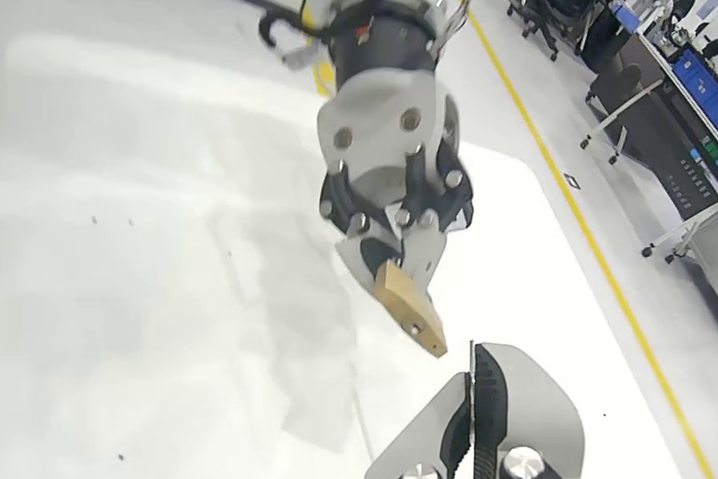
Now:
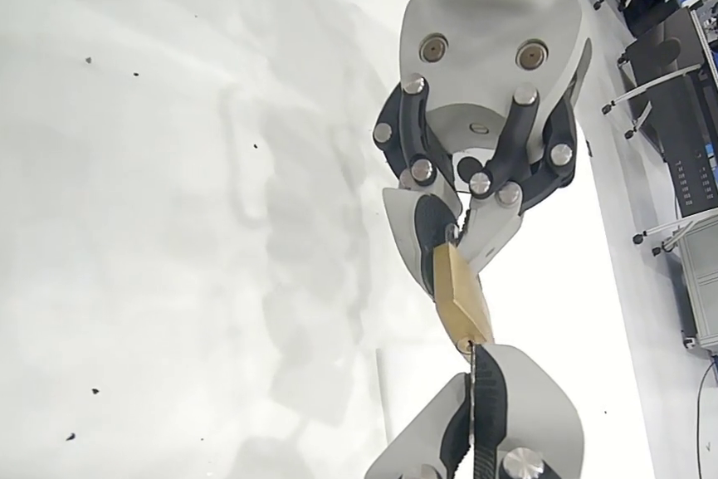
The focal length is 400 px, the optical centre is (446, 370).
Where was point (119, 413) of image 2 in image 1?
[152, 472]
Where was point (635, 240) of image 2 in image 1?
[644, 253]
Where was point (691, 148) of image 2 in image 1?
[675, 155]
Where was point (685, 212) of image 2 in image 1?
[685, 215]
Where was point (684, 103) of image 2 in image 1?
[657, 118]
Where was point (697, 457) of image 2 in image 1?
out of view
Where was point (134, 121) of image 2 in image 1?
[144, 251]
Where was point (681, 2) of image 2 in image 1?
[633, 30]
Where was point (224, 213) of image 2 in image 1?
[220, 305]
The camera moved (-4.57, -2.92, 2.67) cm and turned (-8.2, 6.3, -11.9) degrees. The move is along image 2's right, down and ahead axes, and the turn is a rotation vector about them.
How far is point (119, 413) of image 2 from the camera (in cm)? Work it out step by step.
Same point in image 1: (152, 472)
Lens distortion: too large to triangulate
Depth ~ 17.0 cm
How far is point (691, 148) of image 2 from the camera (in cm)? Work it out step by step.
Same point in image 1: (675, 155)
Lens distortion: too large to triangulate
Depth ~ 234.3 cm
